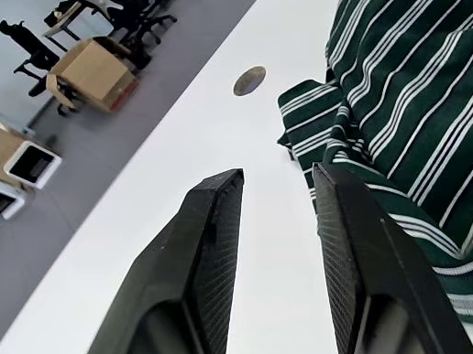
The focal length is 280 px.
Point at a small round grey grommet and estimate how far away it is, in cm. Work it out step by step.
Position in the image: (253, 77)
Edge pixels: (236, 94), (263, 67)
Span in the image = sqrt((263 - 236)^2 + (94 - 67)^2) = 38 px
Real span ≈ 5.5 cm
Depth = focal length * real span / span in the image = 280 * 5.5 / 38 = 40.5 cm
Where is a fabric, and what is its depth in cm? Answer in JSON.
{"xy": [426, 107], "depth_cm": 21.2}
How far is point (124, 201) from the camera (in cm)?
38.4
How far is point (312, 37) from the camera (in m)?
0.375
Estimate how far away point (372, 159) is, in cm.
22.0
